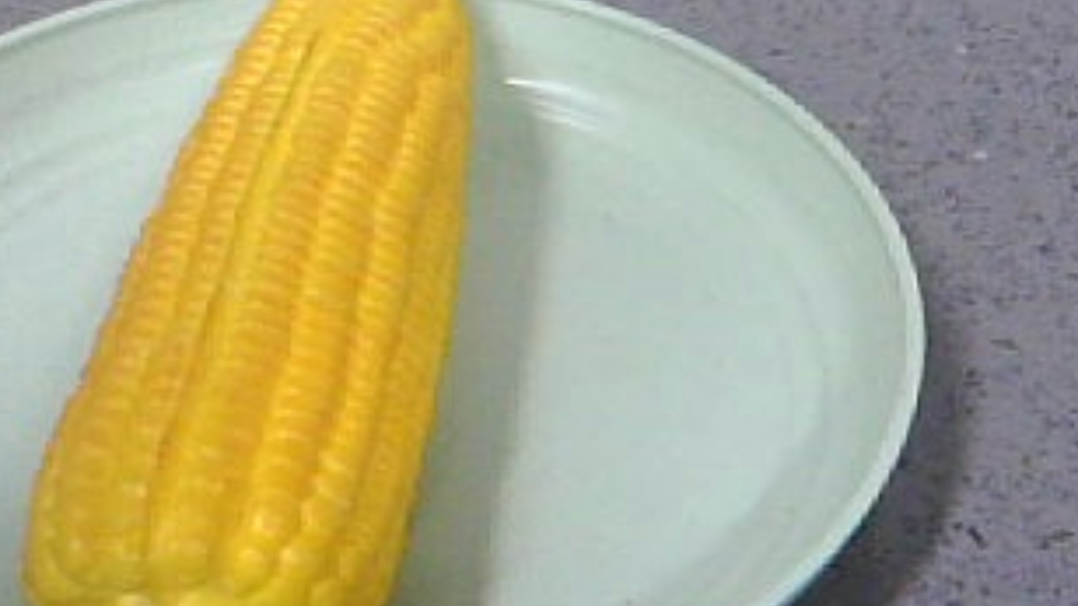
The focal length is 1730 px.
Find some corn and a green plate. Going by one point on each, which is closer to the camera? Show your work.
Corn: at (229, 474), depth ≈ 22.9 cm
Green plate: at (687, 352), depth ≈ 29.7 cm
Depths: 22.9 < 29.7
Answer: corn
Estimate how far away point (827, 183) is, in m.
0.32
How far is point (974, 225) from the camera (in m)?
0.34
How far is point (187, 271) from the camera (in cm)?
25.4
